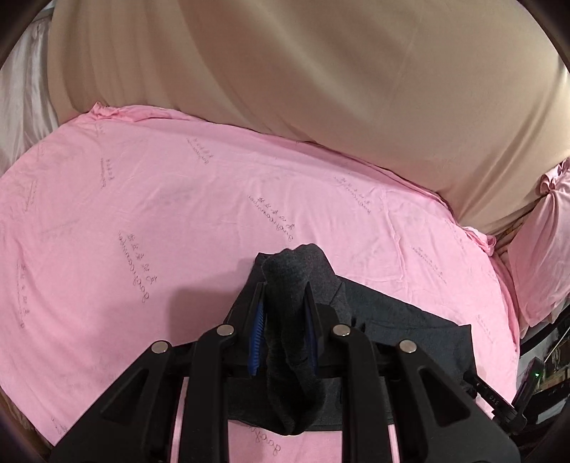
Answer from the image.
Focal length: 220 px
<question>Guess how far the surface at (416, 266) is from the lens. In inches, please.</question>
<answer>About 14.7 in</answer>
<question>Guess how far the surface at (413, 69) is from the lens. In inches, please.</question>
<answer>About 9.7 in</answer>
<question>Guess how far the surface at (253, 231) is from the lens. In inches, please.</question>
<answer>About 12.9 in</answer>
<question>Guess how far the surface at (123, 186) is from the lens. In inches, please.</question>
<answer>About 12.3 in</answer>
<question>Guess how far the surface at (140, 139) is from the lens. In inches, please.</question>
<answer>About 16.2 in</answer>
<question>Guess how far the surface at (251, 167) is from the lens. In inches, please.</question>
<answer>About 17.1 in</answer>
